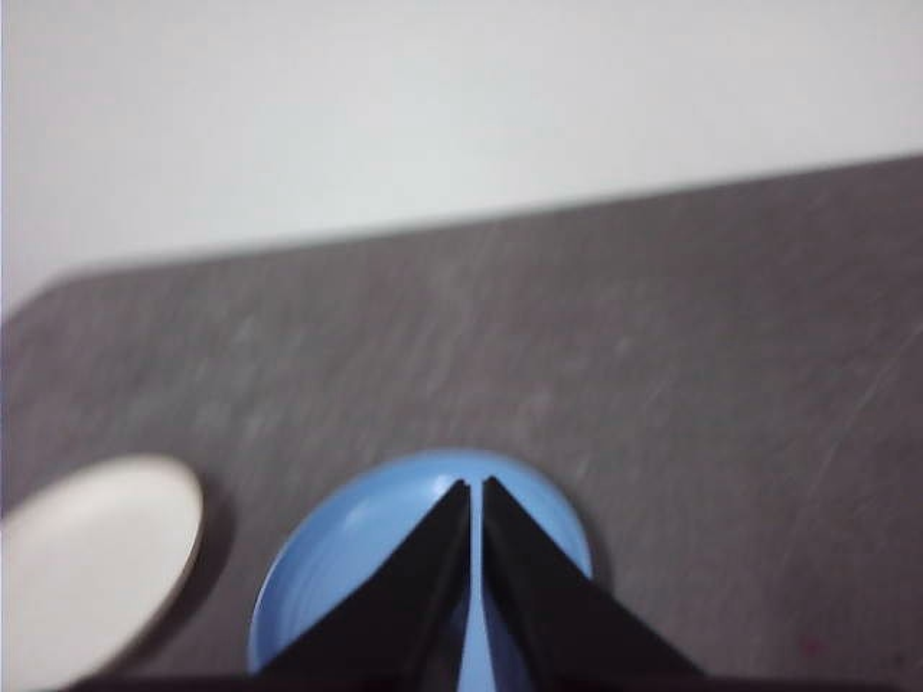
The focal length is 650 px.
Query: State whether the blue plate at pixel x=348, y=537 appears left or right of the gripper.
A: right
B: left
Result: B
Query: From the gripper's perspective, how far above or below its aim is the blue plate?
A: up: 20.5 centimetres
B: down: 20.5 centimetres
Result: B
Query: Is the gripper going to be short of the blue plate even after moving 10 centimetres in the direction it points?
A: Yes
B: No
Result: A
